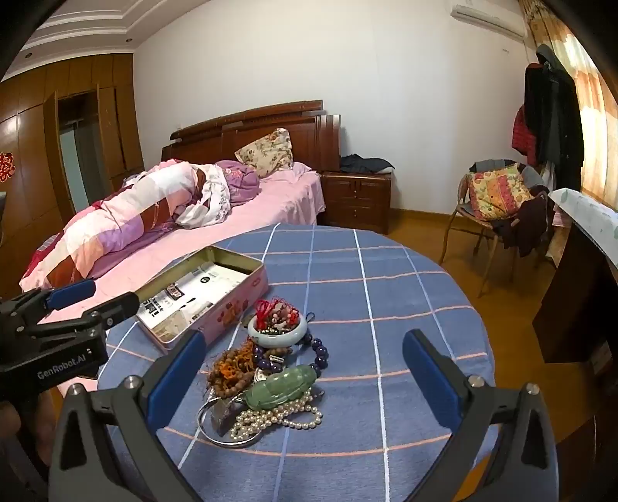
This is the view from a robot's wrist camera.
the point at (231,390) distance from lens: 0.6ft.
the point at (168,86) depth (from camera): 6.1ft.
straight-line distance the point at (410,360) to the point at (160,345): 0.9ft.
